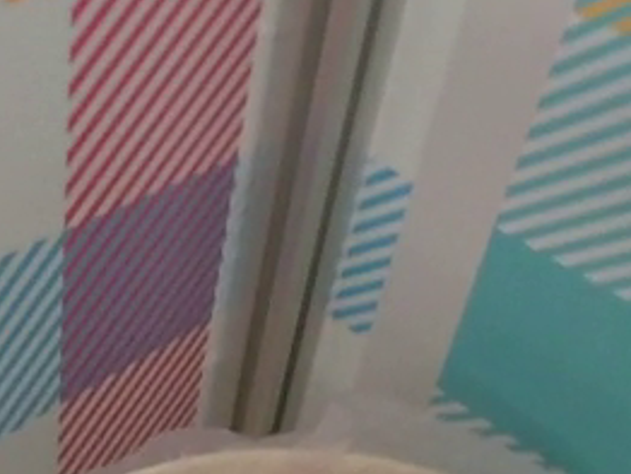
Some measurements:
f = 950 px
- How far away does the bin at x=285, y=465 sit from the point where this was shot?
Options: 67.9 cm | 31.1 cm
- 31.1 cm
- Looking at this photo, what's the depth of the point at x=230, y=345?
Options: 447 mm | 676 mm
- 447 mm
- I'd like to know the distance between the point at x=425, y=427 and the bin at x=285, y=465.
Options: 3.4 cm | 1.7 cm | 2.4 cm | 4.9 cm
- 4.9 cm
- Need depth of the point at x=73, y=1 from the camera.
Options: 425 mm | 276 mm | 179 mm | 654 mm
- 276 mm
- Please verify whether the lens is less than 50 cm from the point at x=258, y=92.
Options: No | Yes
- Yes
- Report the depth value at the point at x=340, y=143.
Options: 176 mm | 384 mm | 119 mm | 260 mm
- 384 mm
